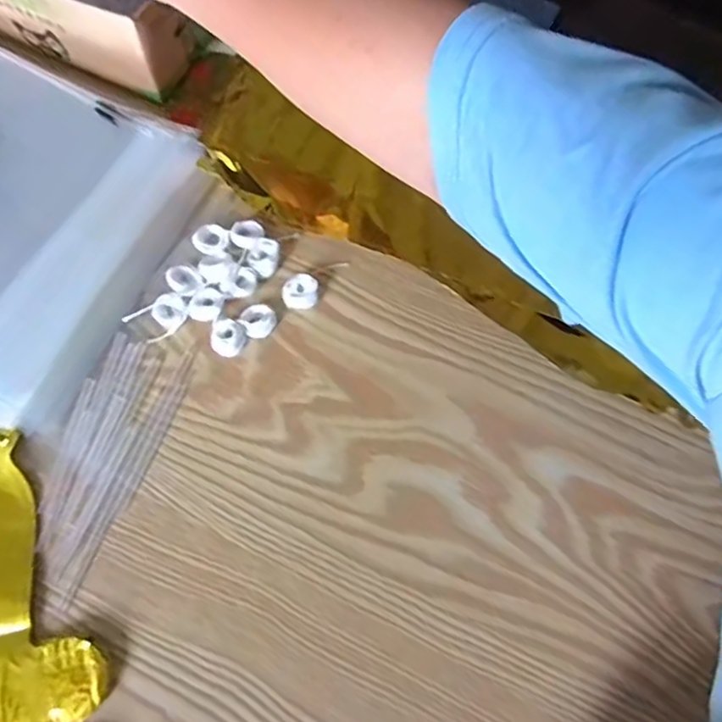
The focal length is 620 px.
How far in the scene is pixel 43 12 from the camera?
408mm

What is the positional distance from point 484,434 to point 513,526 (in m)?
0.055

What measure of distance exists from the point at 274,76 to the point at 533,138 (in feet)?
0.506

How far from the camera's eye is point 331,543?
34.8 centimetres

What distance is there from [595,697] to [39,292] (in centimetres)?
39.3

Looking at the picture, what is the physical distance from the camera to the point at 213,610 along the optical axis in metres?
0.337

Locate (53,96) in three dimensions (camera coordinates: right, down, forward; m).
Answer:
(-0.205, -0.177, 0.416)

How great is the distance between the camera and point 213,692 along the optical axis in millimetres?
323

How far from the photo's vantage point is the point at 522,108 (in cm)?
23.2

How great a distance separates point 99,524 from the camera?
0.349 meters

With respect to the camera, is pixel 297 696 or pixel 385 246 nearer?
pixel 297 696

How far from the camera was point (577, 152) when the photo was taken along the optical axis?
221 millimetres

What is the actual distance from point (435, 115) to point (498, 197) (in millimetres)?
44

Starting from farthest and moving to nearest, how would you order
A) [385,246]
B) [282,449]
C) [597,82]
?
[385,246] → [282,449] → [597,82]

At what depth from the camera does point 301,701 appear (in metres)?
0.322

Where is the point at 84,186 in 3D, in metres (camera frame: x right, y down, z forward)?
(-0.181, -0.114, 0.407)

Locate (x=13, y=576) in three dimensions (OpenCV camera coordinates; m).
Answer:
(-0.186, 0.116, 0.334)

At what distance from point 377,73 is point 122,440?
0.798 ft

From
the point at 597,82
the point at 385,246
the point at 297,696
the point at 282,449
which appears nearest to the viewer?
the point at 597,82

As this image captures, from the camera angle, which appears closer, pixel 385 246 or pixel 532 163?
pixel 532 163

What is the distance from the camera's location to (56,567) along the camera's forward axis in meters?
0.341

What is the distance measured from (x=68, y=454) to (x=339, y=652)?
188 mm

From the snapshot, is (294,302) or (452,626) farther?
(294,302)
